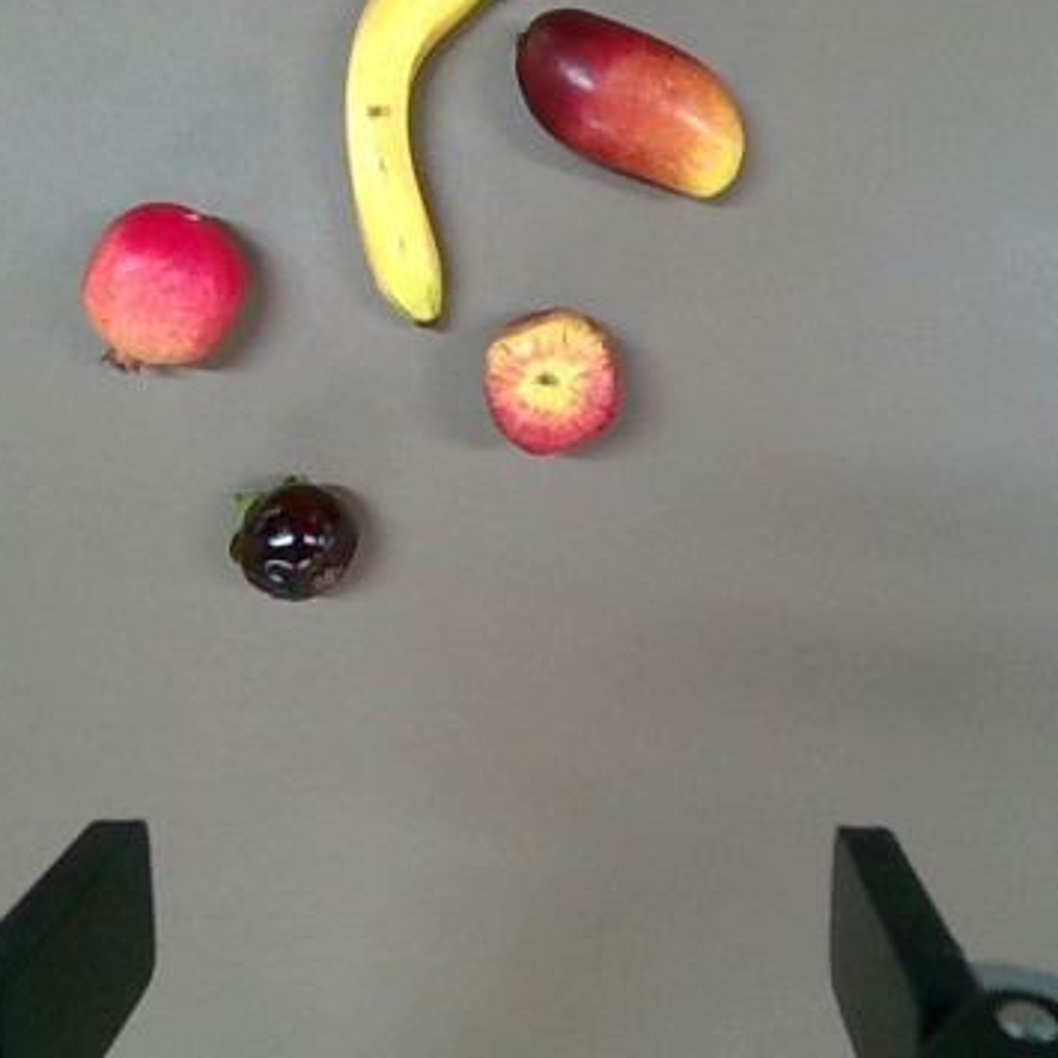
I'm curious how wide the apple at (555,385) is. 6.4 cm.
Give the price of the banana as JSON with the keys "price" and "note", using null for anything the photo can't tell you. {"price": null, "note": "The photo can't tell what the banana cost."}
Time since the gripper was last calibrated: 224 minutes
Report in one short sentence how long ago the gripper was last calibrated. The gripper was last calibrated 224 minutes ago.
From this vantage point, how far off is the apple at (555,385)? 55.1 cm.
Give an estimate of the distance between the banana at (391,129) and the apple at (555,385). 15.0 cm.
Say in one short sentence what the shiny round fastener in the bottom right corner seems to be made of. It seems to be made of metal.
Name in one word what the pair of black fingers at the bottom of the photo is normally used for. Gripping
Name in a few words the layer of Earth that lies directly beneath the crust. The mantle
